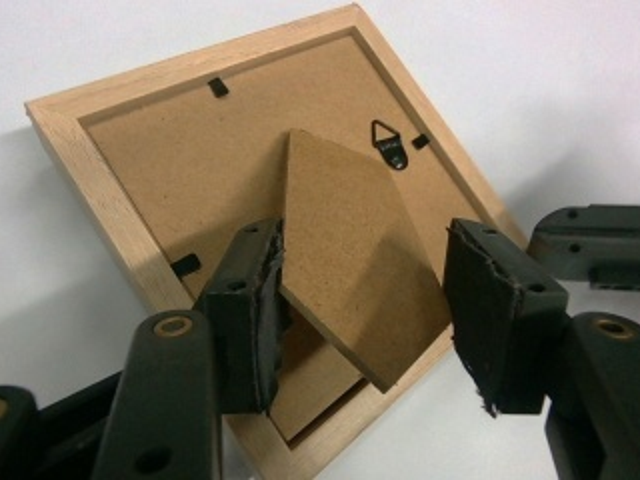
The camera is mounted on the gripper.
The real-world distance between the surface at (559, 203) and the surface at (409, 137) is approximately 11 cm.
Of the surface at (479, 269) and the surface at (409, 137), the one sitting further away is the surface at (409, 137).
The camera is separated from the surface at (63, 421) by 6 cm.
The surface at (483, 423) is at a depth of 16 cm.
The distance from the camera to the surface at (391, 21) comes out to 21 cm.
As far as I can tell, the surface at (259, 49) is 14 cm from the camera.
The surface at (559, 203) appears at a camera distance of 22 cm.
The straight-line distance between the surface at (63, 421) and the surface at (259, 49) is 12 cm.
